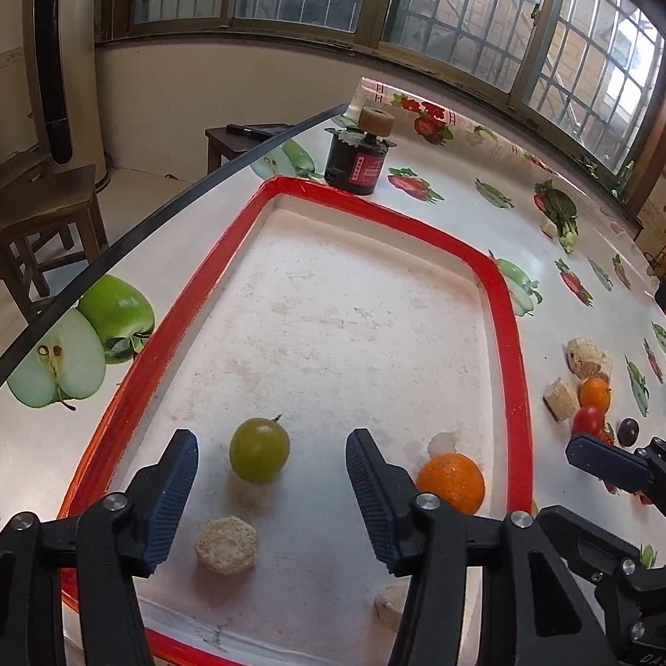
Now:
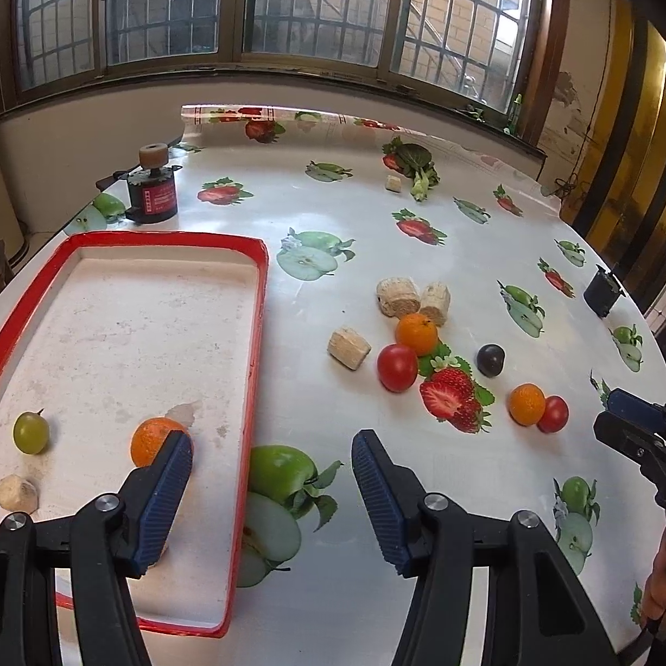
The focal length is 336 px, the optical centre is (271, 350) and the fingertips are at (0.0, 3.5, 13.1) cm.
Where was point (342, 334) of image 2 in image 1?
[565, 387]
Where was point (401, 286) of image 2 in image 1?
[592, 349]
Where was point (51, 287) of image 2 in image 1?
[250, 233]
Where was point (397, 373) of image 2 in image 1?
[592, 434]
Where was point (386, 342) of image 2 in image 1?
[577, 399]
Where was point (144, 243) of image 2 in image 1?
[369, 217]
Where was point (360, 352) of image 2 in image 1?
[575, 408]
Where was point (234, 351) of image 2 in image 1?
[479, 379]
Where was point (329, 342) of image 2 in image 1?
[550, 390]
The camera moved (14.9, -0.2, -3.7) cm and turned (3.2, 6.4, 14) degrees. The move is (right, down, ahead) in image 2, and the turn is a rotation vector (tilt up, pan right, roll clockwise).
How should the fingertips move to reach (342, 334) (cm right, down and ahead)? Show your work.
In image 1: (565, 387)
Lens distortion: too large to triangulate
Depth ≈ 23.6 cm
Right of the camera = (x - centre x) * depth / focal length = (342 - 271) * 23.6 / 336 = 5.0 cm
Down from the camera = (y - centre y) * depth / focal length = (334 - 350) * 23.6 / 336 = -1.1 cm
From the fingertips = (right, down, depth) - fingertips = (5.0, -1.1, 23.6) - (0.0, 3.5, 13.1) = (5.0, -4.6, 10.5) cm
Would closing now pinch that exact spot? no
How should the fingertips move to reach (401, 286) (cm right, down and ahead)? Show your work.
In image 1: (592, 349)
Lens distortion: too large to triangulate
Depth ≈ 26.5 cm
Right of the camera ≈ 11.0 cm
Down from the camera ≈ -5.4 cm
From the fingertips = (right, down, depth) - fingertips = (11.0, -5.4, 26.5) - (0.0, 3.5, 13.1) = (11.0, -8.9, 13.4) cm
Would closing now pinch that exact spot? no
